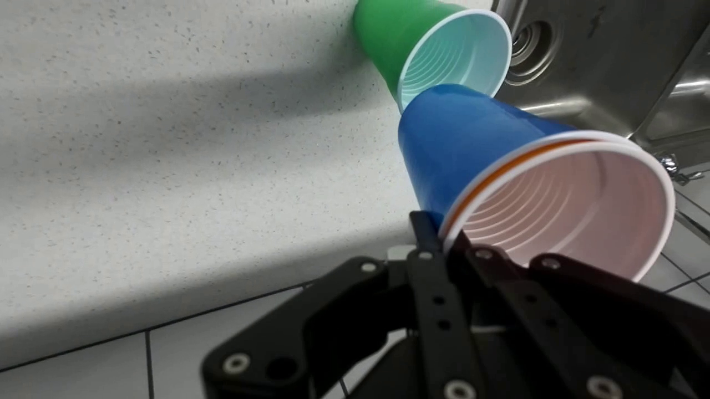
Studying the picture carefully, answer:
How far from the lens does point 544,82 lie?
524 millimetres

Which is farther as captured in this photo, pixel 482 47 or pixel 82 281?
pixel 82 281

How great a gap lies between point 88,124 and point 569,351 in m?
0.37

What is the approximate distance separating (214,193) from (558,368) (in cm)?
40.1

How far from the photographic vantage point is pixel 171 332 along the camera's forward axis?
0.55 meters

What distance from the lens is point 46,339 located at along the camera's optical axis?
0.49 meters

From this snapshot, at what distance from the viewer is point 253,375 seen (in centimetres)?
8.3

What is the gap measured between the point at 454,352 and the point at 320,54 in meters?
0.33

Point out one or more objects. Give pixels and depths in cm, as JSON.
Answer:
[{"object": "orange-rimmed cup", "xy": [566, 210], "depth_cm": 20.2}, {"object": "green cup", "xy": [388, 33], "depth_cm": 28.8}]

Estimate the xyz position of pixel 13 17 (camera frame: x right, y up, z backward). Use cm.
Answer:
(-22.1, 11.7, -26.1)

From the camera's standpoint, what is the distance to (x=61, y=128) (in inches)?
12.69

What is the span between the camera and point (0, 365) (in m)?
0.49

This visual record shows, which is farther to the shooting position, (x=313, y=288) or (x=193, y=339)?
(x=193, y=339)

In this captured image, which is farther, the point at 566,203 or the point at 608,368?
the point at 566,203

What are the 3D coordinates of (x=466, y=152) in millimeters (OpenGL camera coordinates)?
(42, 18, -156)

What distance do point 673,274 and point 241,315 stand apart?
0.70 meters

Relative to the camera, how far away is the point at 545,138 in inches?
5.38

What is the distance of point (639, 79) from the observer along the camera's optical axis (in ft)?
1.91
